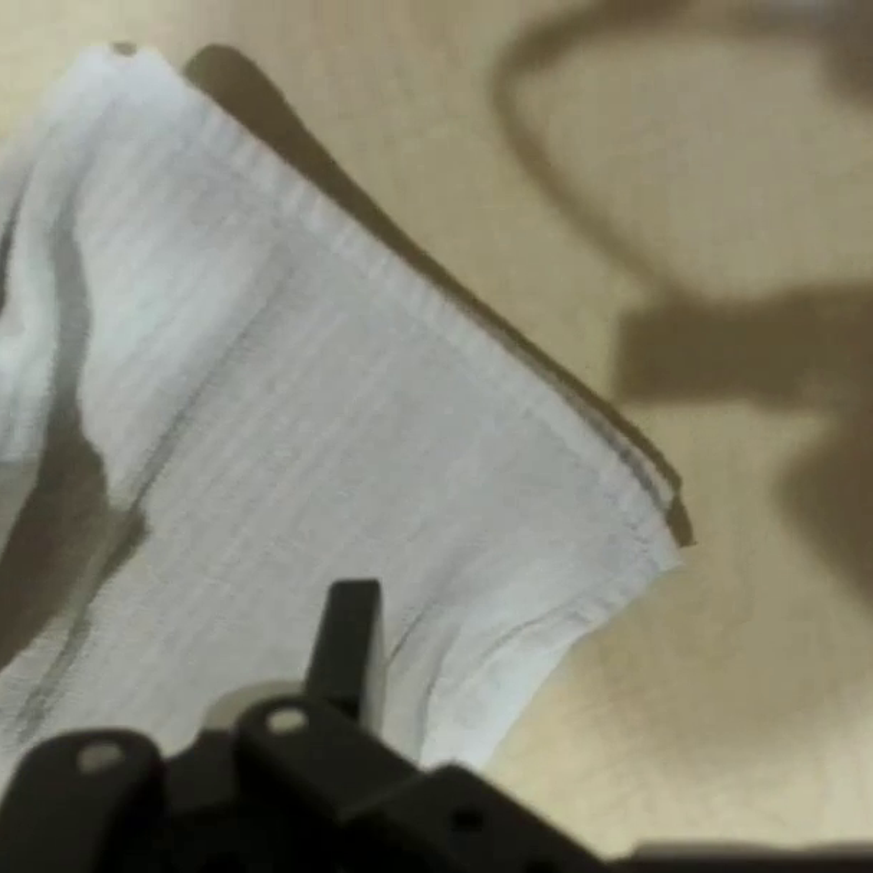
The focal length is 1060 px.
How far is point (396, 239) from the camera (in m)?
0.31
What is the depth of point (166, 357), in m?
0.29
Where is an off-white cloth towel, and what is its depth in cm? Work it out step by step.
Pixel: (192, 422)
Edge pixels: (12, 756), (409, 269)
Span in pixels = sqrt((409 - 12)^2 + (756 - 269)^2) = 628 px
Physical span: about 18.0 cm
Distance = focal length * physical span / span in pixels = 1060 * 18.0 / 628 = 30.4 cm
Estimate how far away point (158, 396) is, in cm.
29.3
